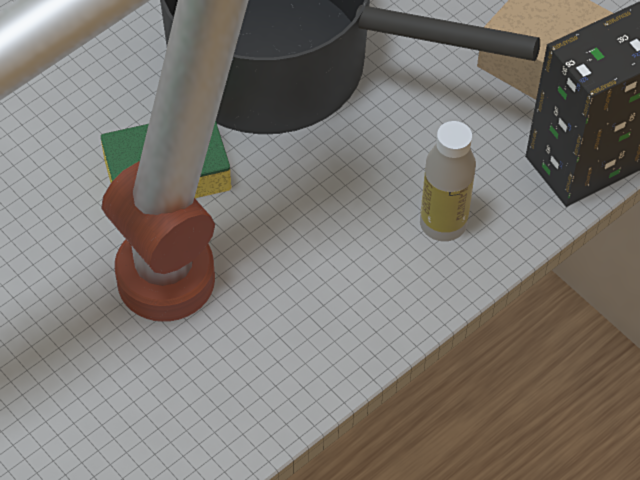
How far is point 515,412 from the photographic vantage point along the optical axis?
7.673ft

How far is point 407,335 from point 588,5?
0.388 meters

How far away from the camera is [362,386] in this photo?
144.6 centimetres

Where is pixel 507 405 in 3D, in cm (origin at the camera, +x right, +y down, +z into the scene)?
(26.5, 23.4, 234.5)

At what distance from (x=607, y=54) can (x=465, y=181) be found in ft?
0.539

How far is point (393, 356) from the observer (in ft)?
4.799

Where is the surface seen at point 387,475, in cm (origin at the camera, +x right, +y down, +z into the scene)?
(9.3, 32.4, 228.3)

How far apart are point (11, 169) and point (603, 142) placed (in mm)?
552

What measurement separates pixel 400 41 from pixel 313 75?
160 mm

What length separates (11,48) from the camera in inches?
44.37

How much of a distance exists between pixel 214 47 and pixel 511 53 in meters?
0.342

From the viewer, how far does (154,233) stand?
1.374 meters

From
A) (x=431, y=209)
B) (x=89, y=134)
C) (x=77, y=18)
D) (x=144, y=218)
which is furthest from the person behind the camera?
(x=89, y=134)

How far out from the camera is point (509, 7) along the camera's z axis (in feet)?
5.284

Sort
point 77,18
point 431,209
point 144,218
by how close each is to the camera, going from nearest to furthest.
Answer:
1. point 77,18
2. point 144,218
3. point 431,209

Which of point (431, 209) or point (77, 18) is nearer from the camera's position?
point (77, 18)

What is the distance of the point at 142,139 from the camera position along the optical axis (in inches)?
60.74

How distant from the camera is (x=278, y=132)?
1.594 m

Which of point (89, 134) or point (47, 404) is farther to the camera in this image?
point (89, 134)

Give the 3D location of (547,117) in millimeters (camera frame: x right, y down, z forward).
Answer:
(206, -111, 1505)

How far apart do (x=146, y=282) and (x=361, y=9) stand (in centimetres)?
32.3

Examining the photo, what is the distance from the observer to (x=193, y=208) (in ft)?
4.548
